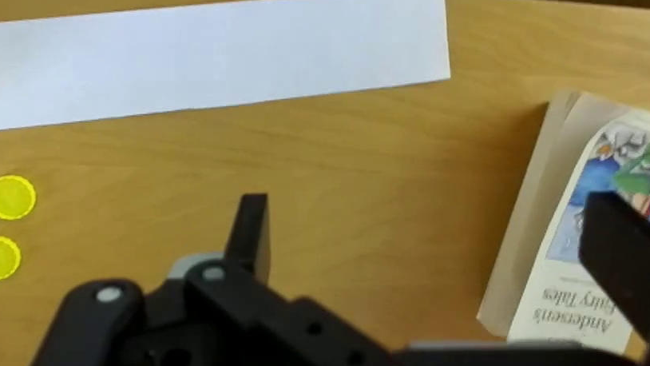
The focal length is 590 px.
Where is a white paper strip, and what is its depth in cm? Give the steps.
Pixel: (164, 54)
Opposite edges: (119, 12), (128, 116)
Size in the image = sqrt((128 - 119)**2 + (116 - 12)**2) = 104 px
Real size ~ 7.4 cm
Distance = focal length * real size / size in the image = 590 * 7.4 / 104 = 42.0 cm
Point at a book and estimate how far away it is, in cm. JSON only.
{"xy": [558, 269], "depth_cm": 45.0}
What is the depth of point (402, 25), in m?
0.452
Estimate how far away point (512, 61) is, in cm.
47.3
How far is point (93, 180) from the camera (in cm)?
43.2
